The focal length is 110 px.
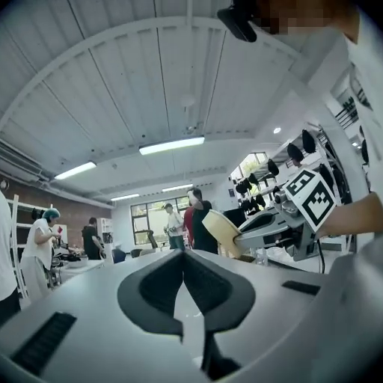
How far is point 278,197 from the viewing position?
0.214m

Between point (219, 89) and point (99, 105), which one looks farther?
point (219, 89)

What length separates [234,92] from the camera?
4.848ft

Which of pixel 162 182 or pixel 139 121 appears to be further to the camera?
pixel 162 182

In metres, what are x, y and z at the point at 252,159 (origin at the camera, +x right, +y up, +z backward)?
(4.596, 2.427, -7.873)

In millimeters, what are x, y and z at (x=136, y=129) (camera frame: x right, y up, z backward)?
(-1017, 1175, -1825)

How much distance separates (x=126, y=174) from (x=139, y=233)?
10.342 ft

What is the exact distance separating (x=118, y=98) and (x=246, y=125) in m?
2.625

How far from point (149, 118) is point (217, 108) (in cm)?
123.2

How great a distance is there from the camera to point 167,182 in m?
4.147

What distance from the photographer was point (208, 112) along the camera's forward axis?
6.002 ft

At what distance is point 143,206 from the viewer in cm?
522.4

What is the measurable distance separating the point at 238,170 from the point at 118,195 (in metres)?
7.102

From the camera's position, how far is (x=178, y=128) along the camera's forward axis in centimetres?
208.0

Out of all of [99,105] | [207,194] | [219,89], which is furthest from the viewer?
[207,194]

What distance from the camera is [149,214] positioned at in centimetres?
525.1

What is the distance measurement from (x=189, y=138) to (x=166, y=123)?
53.1 centimetres

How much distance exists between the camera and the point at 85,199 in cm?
331.7

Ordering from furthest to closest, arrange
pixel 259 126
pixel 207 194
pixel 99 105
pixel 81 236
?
1. pixel 207 194
2. pixel 81 236
3. pixel 259 126
4. pixel 99 105

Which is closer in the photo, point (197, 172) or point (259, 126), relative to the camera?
point (259, 126)

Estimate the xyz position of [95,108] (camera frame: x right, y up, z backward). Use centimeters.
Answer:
(-141.5, 127.4, -113.5)

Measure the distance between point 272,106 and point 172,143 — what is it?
7.114 ft

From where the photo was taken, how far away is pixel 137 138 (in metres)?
2.045
